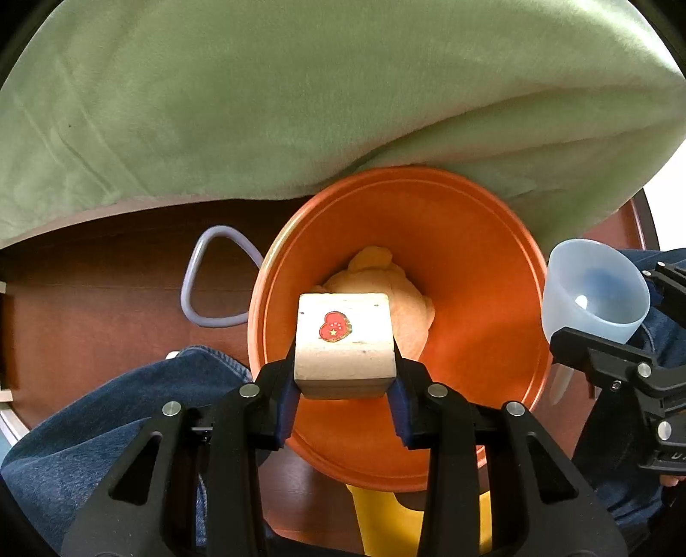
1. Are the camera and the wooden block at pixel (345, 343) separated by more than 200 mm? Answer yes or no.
no
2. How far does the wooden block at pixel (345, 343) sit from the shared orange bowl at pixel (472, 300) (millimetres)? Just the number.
241
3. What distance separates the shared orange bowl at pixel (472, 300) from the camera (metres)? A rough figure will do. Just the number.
0.28
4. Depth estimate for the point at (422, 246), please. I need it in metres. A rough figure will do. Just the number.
0.29
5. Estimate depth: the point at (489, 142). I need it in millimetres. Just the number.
133
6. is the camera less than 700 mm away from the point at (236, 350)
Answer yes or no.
yes
